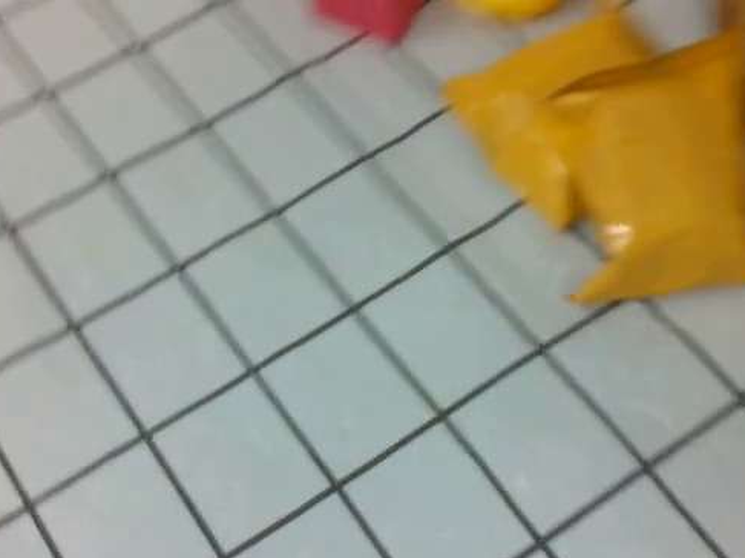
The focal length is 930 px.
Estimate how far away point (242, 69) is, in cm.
35.9
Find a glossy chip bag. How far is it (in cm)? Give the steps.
Position in the image: (661, 161)
Edge pixels: (652, 62), (681, 289)
Span in pixels = √((681 - 652)² + (289 - 62)²) = 229 px
True span ≈ 7.1 cm
Distance from the camera = focal length · true span / span in pixels = 930 · 7.1 / 229 = 28.8 cm
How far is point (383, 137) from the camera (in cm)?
34.2
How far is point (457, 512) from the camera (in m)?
0.28
